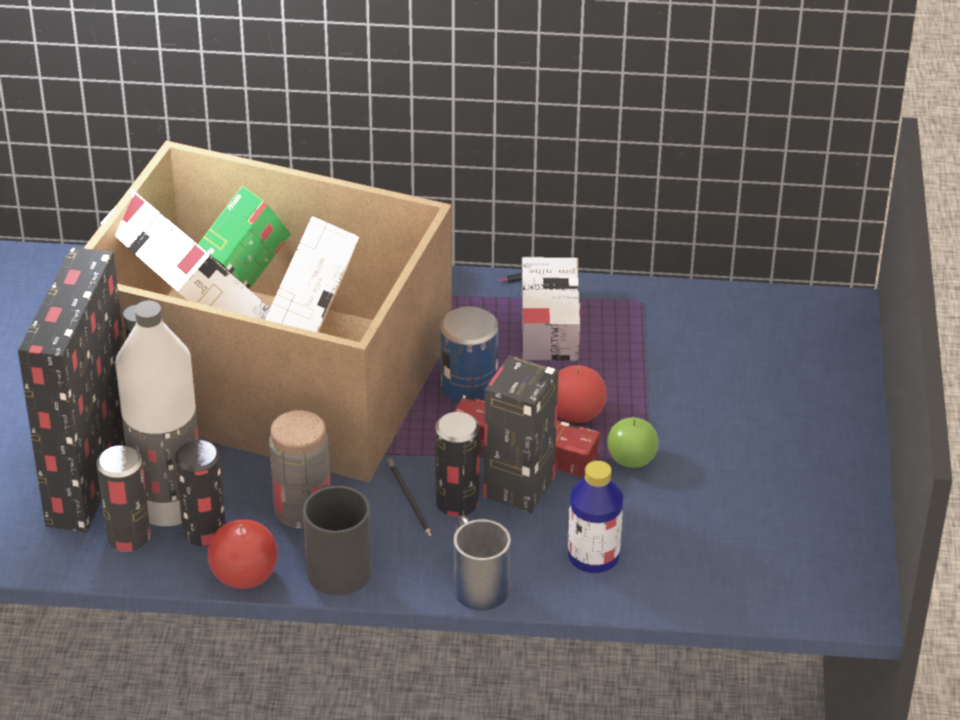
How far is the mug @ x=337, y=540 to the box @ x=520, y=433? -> Approximately 26 cm.
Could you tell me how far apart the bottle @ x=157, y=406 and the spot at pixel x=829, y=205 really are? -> Approximately 111 cm.
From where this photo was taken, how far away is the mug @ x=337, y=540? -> Approximately 284 cm.
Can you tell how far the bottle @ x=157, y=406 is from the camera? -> Approximately 285 cm.
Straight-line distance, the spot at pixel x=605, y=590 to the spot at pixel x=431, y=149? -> Approximately 83 cm.
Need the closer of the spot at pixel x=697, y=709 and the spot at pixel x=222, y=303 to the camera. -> The spot at pixel x=222, y=303.
